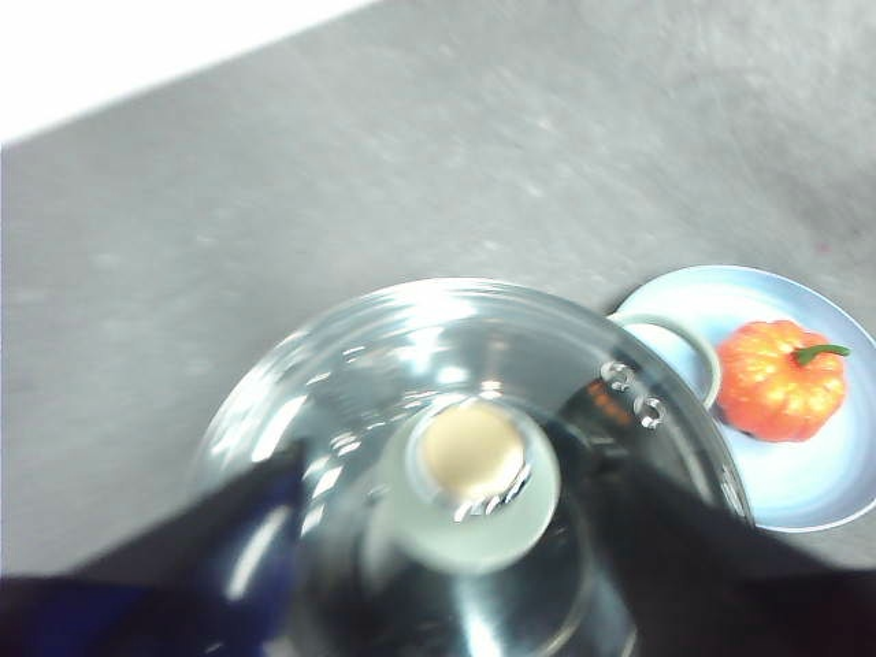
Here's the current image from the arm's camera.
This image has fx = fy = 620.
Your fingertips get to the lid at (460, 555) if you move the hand 5 millimeters to the right, 89 millimeters down and 73 millimeters forward.
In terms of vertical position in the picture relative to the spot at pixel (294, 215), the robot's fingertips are further down.
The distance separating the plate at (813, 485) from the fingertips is 372 millimeters.
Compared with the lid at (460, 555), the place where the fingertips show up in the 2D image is higher.
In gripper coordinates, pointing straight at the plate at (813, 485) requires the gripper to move down.
